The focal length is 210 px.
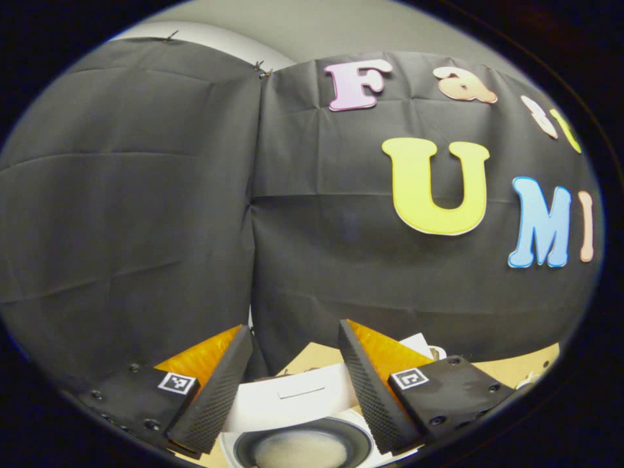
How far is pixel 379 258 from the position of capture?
60.4 centimetres

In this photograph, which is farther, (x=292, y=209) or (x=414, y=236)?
(x=292, y=209)

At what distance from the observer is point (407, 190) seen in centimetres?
54.9

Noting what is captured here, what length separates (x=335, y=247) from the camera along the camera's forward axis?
668mm

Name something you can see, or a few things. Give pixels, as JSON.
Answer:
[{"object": "rice cooker", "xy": [298, 429]}]

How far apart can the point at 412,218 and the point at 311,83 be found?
2.507 ft

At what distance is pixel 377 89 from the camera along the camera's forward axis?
1.849 feet

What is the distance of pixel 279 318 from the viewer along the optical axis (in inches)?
31.08

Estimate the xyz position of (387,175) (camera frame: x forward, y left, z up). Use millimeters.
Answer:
(583, -232, 200)

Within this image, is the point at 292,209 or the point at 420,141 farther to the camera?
the point at 292,209

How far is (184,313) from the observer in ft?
1.923

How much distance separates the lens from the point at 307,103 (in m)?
0.709

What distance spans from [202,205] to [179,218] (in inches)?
3.88

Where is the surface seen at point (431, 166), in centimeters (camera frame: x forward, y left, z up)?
(51.5, -36.0, 22.6)

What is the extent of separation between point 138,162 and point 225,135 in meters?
0.369

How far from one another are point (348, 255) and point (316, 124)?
560 millimetres

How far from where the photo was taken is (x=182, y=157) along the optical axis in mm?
553
